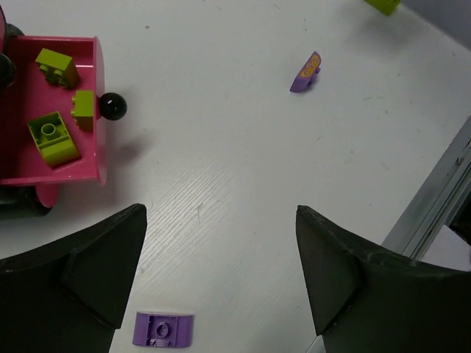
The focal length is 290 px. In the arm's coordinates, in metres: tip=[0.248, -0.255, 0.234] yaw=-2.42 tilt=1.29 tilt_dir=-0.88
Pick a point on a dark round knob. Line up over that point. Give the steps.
Dark round knob: pixel (113, 107)
Where the gripper would land: (206, 262)
Error right in the picture ~ -0.107 m
Error up in the picture ~ 0.148 m
Picture right, in the arm's axes = (cos(yaw), sin(yaw)) = (cos(-2.42), sin(-2.42)) = (-0.751, -0.661)
Picture up, in the arm's axes = (-sin(yaw), cos(yaw)) = (0.661, -0.751)
Move = error right * picture right + error up * picture up = -0.107 * (-0.751, -0.661) + 0.148 * (0.661, -0.751) = (0.178, -0.040) m
Target = tip + move = (0.248, -0.255) + (0.178, -0.040) = (0.426, -0.295) m
Length of the move = sqrt(0.178**2 + (-0.040)**2) = 0.182 m
Lined up to begin with (within 0.02 m)? 0.182 >= 0.02, so no
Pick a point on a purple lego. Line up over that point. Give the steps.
Purple lego: pixel (306, 76)
Where the gripper would land: (206, 262)
Error right in the picture ~ 0.134 m
Error up in the picture ~ 0.259 m
Picture right, in the arm's axes = (cos(yaw), sin(yaw)) = (cos(-2.42), sin(-2.42)) = (-0.751, -0.661)
Picture up, in the arm's axes = (-sin(yaw), cos(yaw)) = (0.661, -0.751)
Move = error right * picture right + error up * picture up = 0.134 * (-0.751, -0.661) + 0.259 * (0.661, -0.751) = (0.071, -0.283) m
Target = tip + move = (0.248, -0.255) + (0.071, -0.283) = (0.319, -0.538) m
Length of the move = sqrt(0.071**2 + (-0.283)**2) = 0.292 m
Lined up to begin with (within 0.02 m)? 0.292 >= 0.02, so no
